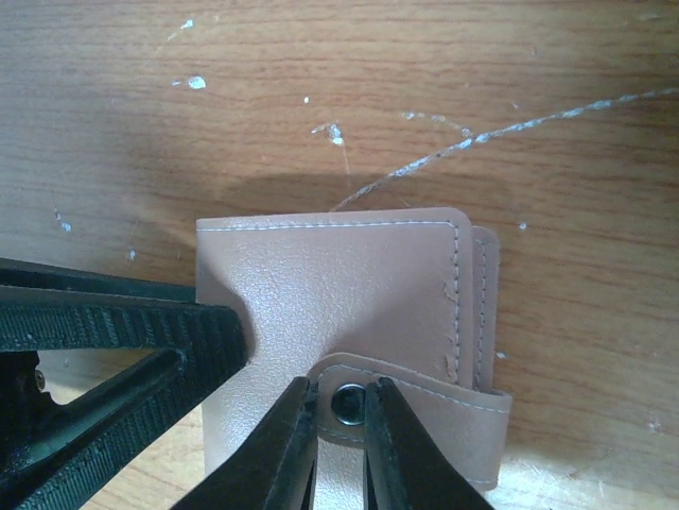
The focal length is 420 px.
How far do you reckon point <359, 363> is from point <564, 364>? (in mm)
50
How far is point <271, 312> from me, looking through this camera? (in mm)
103
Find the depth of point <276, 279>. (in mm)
102
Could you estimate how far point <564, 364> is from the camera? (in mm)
99
